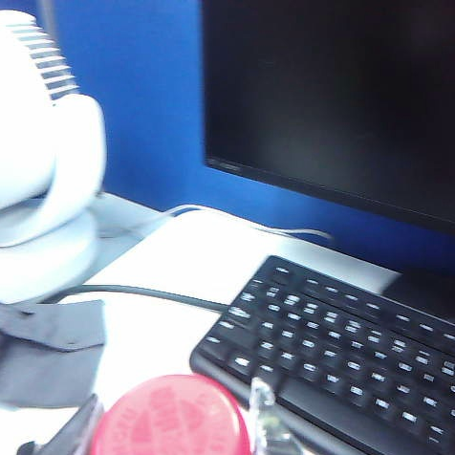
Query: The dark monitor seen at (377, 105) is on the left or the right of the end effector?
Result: Right, I think.
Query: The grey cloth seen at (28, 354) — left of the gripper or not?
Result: Yes
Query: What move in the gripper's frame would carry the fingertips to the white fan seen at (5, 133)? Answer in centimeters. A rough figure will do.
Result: The fingertips will meet the white fan seen at (5, 133) after a gripper-frame move of 19 centimeters left, 5 centimeters down and 32 centimeters forward.
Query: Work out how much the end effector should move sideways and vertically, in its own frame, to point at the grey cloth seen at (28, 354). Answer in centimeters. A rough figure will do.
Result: Move the gripper 15 centimeters left and 20 centimeters down.
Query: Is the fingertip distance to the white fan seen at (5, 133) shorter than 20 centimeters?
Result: No
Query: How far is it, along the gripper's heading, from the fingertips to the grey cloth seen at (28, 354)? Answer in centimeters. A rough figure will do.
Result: Looks like 19 centimeters.
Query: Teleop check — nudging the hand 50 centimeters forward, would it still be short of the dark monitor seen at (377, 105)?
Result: No
